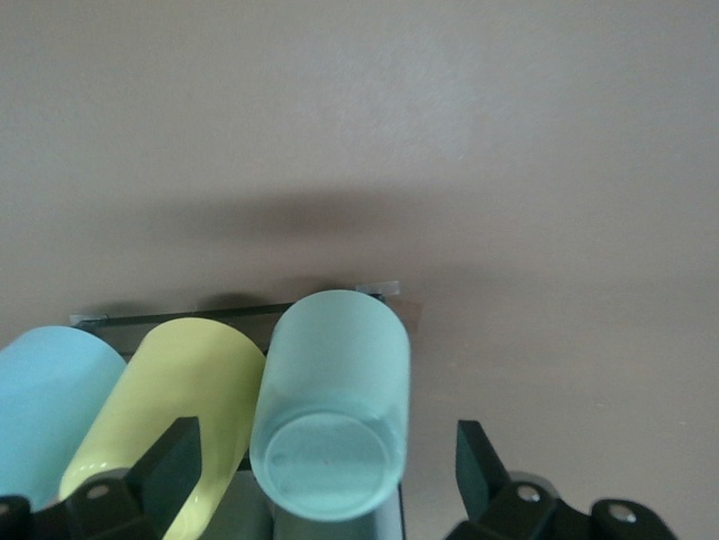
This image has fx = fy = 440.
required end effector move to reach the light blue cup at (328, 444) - Left 1 mm; down 1 mm; back 9 mm.
